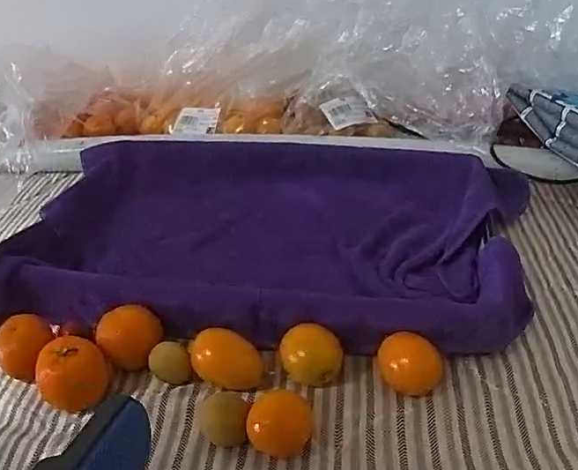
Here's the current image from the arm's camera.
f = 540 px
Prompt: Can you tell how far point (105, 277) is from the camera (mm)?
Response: About 327 mm.

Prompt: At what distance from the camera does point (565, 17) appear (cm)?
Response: About 35.8 cm.

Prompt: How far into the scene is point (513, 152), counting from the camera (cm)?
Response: About 46.5 cm.

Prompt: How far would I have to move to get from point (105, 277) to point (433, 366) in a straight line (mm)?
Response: About 203 mm.

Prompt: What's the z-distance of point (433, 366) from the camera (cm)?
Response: About 26.8 cm.

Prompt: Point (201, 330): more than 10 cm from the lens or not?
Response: Yes.

